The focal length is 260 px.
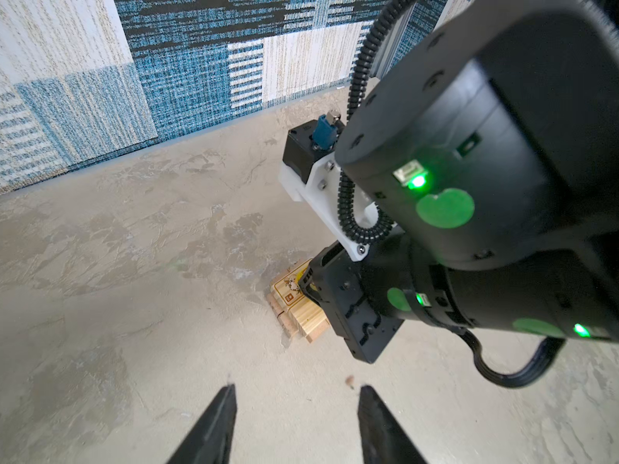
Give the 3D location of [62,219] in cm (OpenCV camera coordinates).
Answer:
(-30.8, -1.5, 30.9)

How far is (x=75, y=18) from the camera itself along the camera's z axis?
270mm

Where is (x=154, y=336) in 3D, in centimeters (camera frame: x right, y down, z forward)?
(-16.2, 10.1, 26.8)

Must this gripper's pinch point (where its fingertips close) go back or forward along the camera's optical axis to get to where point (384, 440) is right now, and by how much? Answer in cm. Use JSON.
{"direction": "back", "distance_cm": 2.8}

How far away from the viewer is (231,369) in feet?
0.880

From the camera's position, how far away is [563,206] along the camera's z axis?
0.079 m

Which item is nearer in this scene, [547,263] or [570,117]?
[570,117]

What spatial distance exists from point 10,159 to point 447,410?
592mm

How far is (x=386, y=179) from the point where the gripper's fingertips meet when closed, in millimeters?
71

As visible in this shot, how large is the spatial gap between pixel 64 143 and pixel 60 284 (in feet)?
0.633

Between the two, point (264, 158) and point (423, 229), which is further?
point (264, 158)

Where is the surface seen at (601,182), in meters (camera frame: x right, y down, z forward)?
(0.076, -0.012, 0.071)

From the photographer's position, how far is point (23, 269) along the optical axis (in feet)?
0.893

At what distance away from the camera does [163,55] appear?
0.351 m

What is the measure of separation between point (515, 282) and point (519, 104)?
0.067 meters

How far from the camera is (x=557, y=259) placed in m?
0.092

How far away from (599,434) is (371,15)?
2.352ft

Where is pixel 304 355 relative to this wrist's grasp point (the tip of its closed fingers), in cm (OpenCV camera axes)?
(-0.2, 7.9, 19.4)

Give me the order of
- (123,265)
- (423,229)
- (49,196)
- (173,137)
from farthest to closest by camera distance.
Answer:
(173,137), (49,196), (123,265), (423,229)

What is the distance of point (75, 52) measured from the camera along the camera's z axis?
28.8 centimetres

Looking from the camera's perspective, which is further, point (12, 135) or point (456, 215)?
point (12, 135)

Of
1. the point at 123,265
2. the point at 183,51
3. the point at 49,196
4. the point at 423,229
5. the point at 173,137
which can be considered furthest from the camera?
the point at 173,137

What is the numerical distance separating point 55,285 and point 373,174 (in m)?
0.359

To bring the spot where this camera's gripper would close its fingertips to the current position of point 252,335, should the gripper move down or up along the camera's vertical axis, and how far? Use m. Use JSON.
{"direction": "down", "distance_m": 0.058}

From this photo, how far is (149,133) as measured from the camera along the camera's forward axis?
1.345 ft

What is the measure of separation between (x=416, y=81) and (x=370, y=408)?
0.302 feet

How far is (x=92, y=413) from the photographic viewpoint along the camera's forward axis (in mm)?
228
